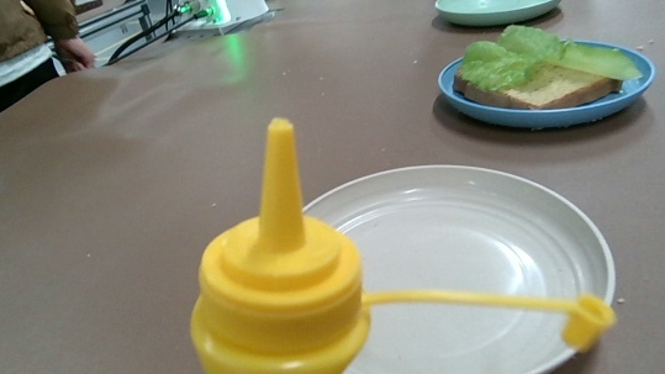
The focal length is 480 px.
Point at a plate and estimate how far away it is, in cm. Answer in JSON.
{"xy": [471, 228], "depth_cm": 32.2}
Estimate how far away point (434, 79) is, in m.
0.583
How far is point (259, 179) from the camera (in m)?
0.451
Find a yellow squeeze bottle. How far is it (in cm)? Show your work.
Position in the image: (280, 319)
Edge pixels: (200, 276), (357, 351)
Size in the image = √((357 − 200)² + (351 − 276)²) = 174 px
Physical size ≈ 3.9 cm
Depth = focal length × physical size ÷ size in the image = 480 × 3.9 ÷ 174 = 10.8 cm
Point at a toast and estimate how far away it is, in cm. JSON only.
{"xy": [557, 87], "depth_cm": 45.1}
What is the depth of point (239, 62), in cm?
80.8
